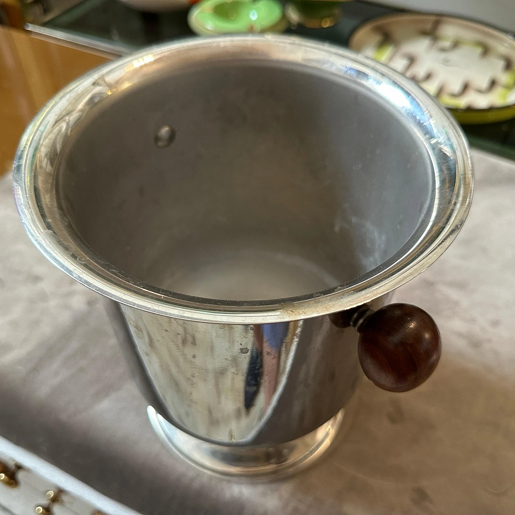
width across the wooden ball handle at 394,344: 0.037 m
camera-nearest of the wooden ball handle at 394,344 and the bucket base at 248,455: the wooden ball handle
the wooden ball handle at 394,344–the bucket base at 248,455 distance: 0.137 m
